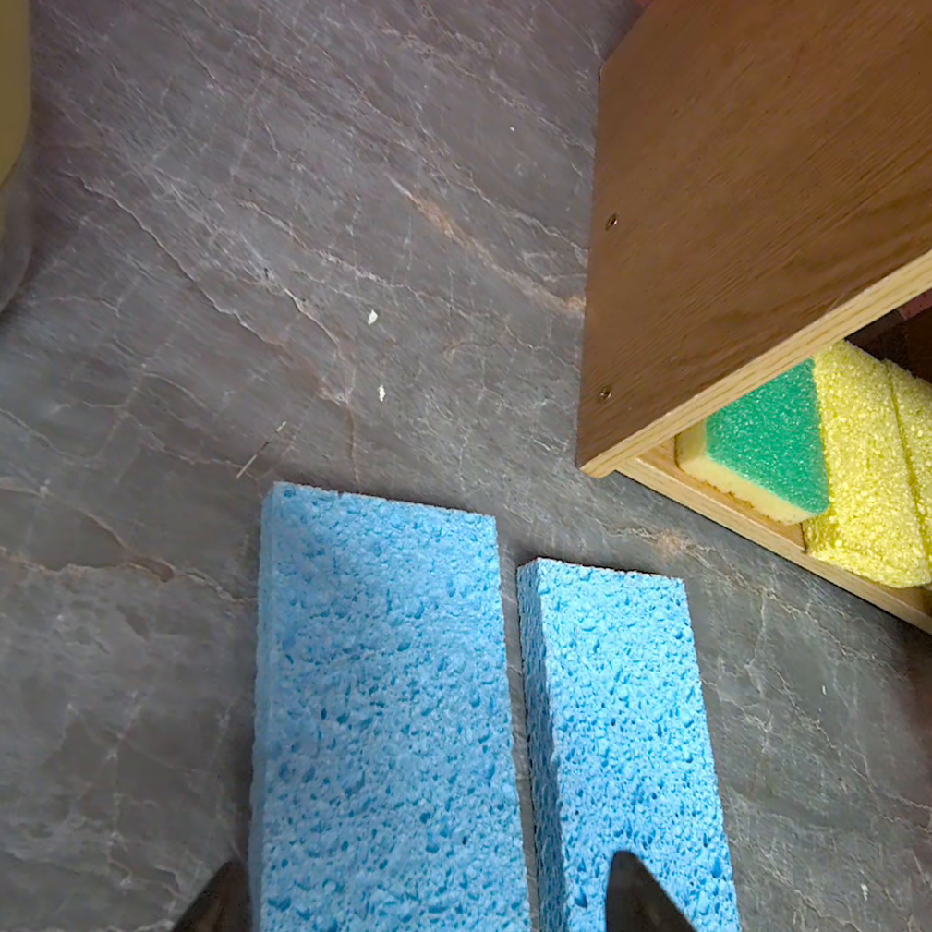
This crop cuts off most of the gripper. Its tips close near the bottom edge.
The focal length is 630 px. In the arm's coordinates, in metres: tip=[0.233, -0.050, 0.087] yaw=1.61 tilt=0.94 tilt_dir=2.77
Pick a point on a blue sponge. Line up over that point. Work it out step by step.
Blue sponge: at (390, 874)
Going straight down, the gripper lands at: (286, 858)
Error right in the image ≈ 0.027 m
Error up in the image ≈ -0.005 m
Image right, in the arm's axes = (cos(yaw), sin(yaw)) = (cos(1.61), sin(1.61)) = (-0.039, 0.999)
Image up, in the arm's axes = (-sin(yaw), cos(yaw)) = (-0.999, -0.039)
Move = error right × image right + error up × image up = 0.027 × (-0.039, 0.999) + (-0.005) × (-0.999, -0.039) = (0.004, 0.027) m
Target = tip + move = (0.233, -0.050) + (0.004, 0.027) = (0.237, -0.023) m
Distance to move = √(0.004² + 0.027²) = 0.027 m
Lined up before the move (within 0.02 m)? 0.027 ≥ 0.02, so no
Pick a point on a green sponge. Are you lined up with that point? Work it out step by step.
Green sponge: at (753, 451)
Going straight down, the gripper lands at: (286, 858)
Error right in the image ≈ 0.176 m
Error up in the image ≈ 0.133 m
Image right, in the arm's axes = (cos(yaw), sin(yaw)) = (cos(1.61), sin(1.61)) = (-0.039, 0.999)
Image up, in the arm's axes = (-sin(yaw), cos(yaw)) = (-0.999, -0.039)
Move = error right × image right + error up × image up = 0.176 × (-0.039, 0.999) + 0.133 × (-0.999, -0.039) = (-0.140, 0.171) m
Target = tip + move = (0.233, -0.050) + (-0.140, 0.171) = (0.093, 0.121) m
Distance to move = √((-0.140)² + 0.171²) = 0.221 m
Lined up (within 0.02 m)? 0.221 ≥ 0.02, so no
